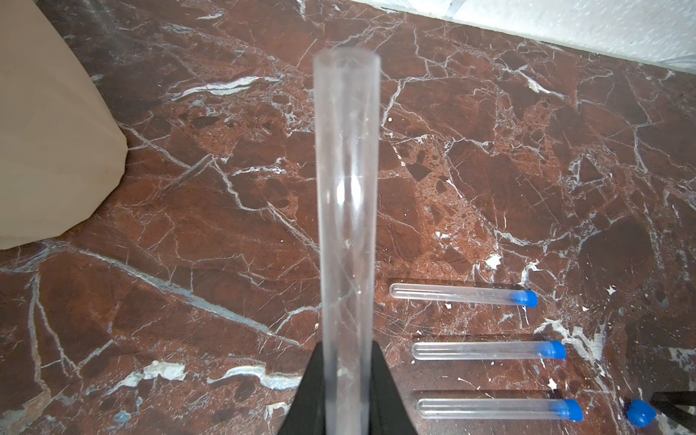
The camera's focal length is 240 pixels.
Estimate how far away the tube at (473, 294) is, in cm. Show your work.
Real size ≈ 16.0 cm
Endpoints: (390, 289), (537, 299)
Size in pixels = √((537 - 390)² + (299 - 289)²) = 147 px
Distance from the camera = focal length × real size / size in pixels = 240 × 16.0 / 147 = 26.1 cm
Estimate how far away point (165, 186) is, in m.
0.244
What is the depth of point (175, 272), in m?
0.223
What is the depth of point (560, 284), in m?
0.287
